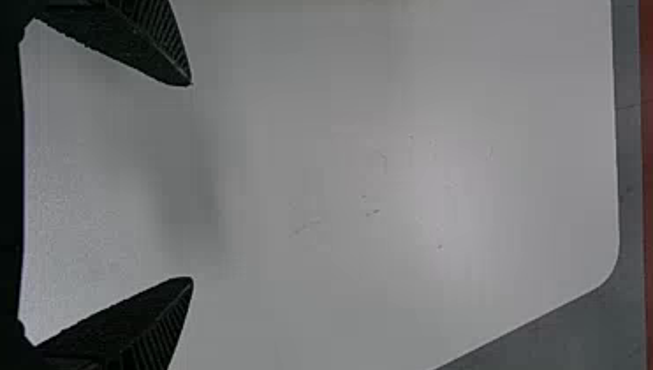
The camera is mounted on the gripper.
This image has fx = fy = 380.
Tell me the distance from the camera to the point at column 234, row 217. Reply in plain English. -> Relative to the camera, the point at column 234, row 217 sits at a depth of 22.6 centimetres.
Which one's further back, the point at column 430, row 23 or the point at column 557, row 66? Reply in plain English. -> Of the pair the point at column 430, row 23 and the point at column 557, row 66, the one farther out is the point at column 557, row 66.
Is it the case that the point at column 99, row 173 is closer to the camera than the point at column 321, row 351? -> yes
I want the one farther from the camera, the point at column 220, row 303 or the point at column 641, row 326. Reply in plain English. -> Between the point at column 220, row 303 and the point at column 641, row 326, the more distant from the lens is the point at column 641, row 326.
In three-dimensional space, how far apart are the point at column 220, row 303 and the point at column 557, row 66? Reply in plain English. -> From the point at column 220, row 303 to the point at column 557, row 66 it is 32.1 centimetres.
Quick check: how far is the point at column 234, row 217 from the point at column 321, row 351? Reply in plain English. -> The Euclidean distance from the point at column 234, row 217 to the point at column 321, row 351 measures 10.9 centimetres.
